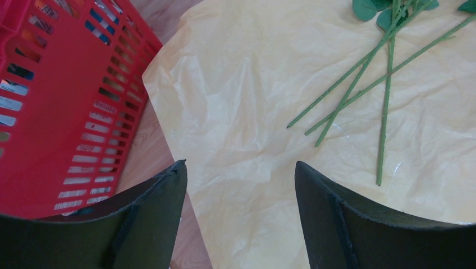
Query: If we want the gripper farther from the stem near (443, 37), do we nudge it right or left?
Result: Left.
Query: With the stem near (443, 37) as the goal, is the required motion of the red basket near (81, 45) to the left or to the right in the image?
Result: Right.
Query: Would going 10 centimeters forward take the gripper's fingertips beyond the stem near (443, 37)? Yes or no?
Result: No.
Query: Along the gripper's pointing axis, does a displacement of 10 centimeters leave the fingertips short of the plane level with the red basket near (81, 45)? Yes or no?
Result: Yes.
